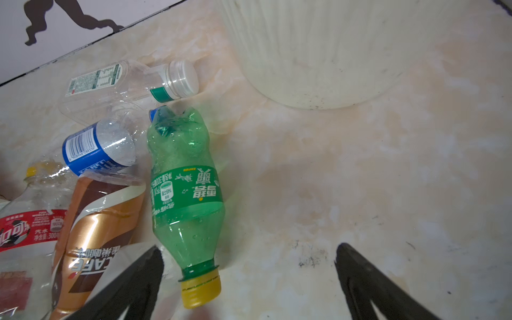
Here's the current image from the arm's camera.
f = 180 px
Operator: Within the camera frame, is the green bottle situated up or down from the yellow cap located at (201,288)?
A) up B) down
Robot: A
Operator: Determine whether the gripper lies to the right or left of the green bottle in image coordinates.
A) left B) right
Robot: B
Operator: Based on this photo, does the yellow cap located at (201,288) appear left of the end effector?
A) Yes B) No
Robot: A
